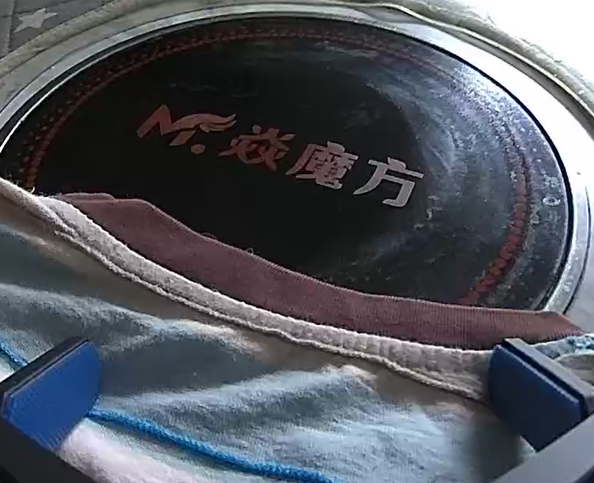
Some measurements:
Q1. Work out how far pixel (353, 130) is from pixel (148, 63). Give it in inches. Tell me briefly.
A1. Around 4.3 inches, point to point.

Q2. What's the distance to pixel (353, 130) from the camera position? Give it in inches. Tell me briefly.
A2. 9.4 inches from the camera.

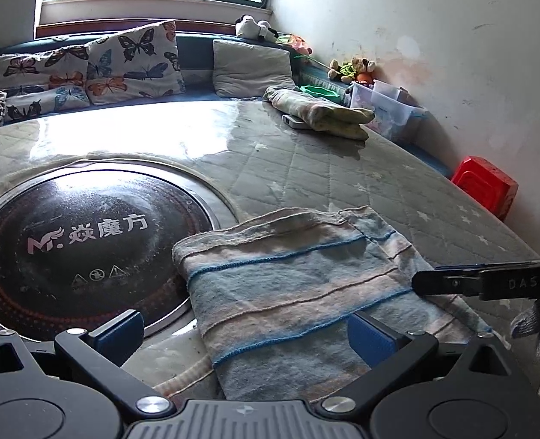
Q3. Work out how far pixel (174, 7) is from pixel (100, 293). Give it in inches. Tell me briefly.
A3. Around 112.1 inches, point to point.

Q4. What's the distance to pixel (313, 330) from the camera position? Give it in inches. Tell me briefly.
A4. 7.3 inches from the camera.

